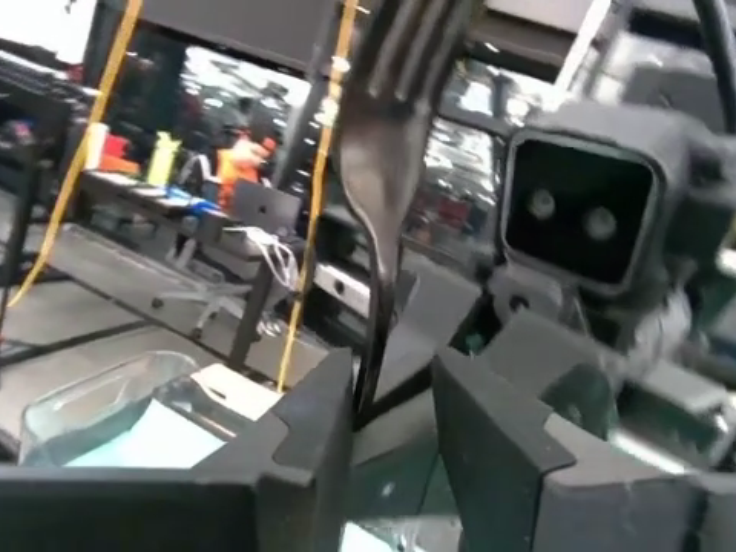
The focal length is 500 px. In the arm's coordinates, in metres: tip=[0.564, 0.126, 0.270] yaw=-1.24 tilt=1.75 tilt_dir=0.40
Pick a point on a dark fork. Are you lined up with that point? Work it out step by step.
Dark fork: pixel (407, 52)
Spot straight below the gripper: (359, 445)
Error right in the image: about -0.021 m, after correcting for the viewing angle (in raw pixels, the point is right of the landing spot)
Error up in the image: about 0.002 m
Image right, in the arm's axes = (cos(yaw), sin(yaw)) = (cos(-1.24), sin(-1.24)) = (0.325, -0.946)
Image up, in the arm's axes = (-sin(yaw), cos(yaw)) = (0.946, 0.325)
Move = error right * image right + error up * image up = -0.021 * (0.325, -0.946) + 0.002 * (0.946, 0.325) = (-0.005, 0.021) m
Target = tip + move = (0.564, 0.126) + (-0.005, 0.021) = (0.559, 0.147) m
Length of the move = sqrt((-0.005)^2 + 0.021^2) = 0.022 m
Lined up (within 0.02 m)? 0.022 >= 0.02, so no
